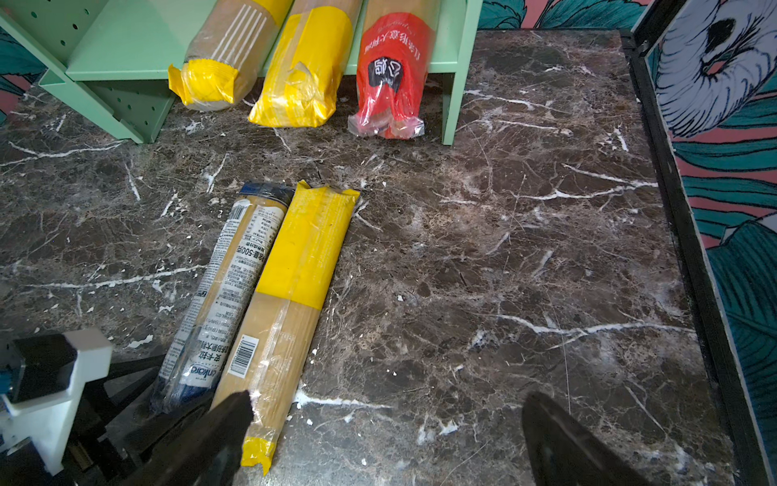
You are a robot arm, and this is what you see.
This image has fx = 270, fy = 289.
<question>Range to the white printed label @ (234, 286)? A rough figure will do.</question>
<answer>13 in</answer>
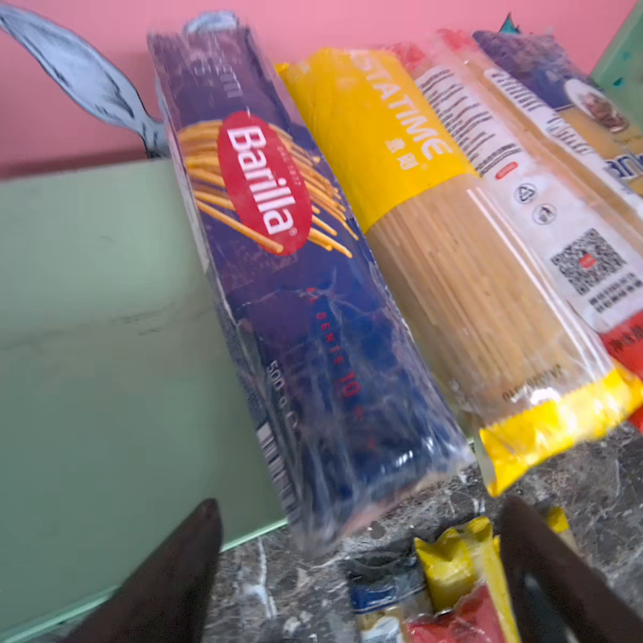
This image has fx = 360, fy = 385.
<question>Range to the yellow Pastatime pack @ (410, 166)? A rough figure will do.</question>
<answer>7 in</answer>
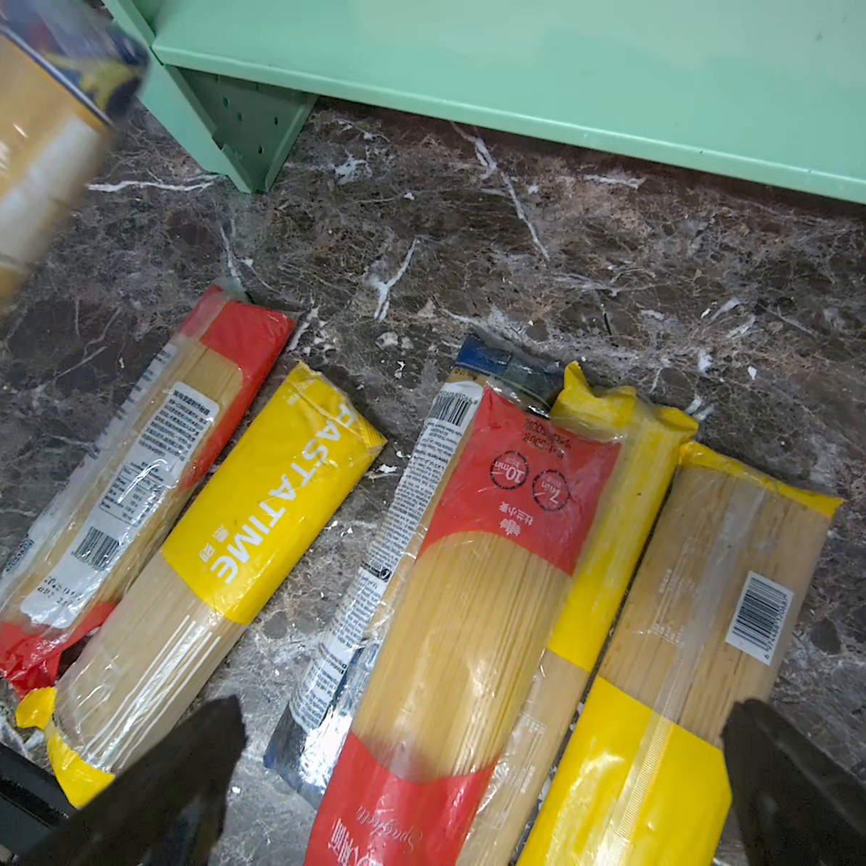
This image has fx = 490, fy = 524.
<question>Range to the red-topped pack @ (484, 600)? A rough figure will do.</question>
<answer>10 in</answer>
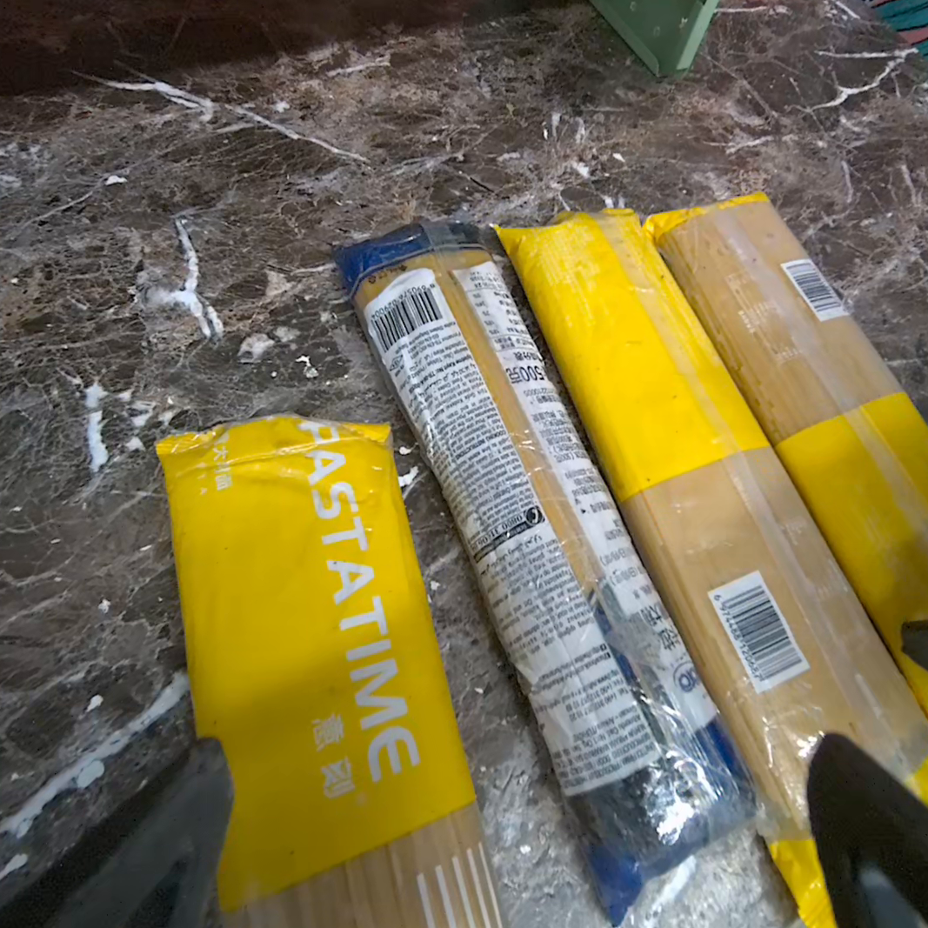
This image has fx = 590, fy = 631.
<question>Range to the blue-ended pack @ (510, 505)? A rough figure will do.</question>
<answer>9 in</answer>
